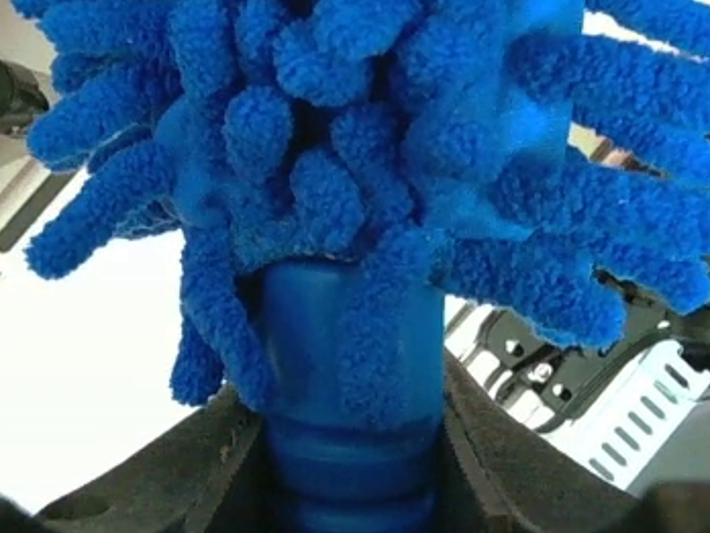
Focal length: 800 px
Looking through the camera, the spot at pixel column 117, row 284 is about 39.2 centimetres away.
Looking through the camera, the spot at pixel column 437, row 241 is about 9.4 centimetres away.
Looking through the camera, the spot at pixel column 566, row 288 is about 9.1 centimetres away.
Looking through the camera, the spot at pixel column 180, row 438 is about 9.7 centimetres away.
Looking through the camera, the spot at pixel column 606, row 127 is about 9.2 centimetres away.
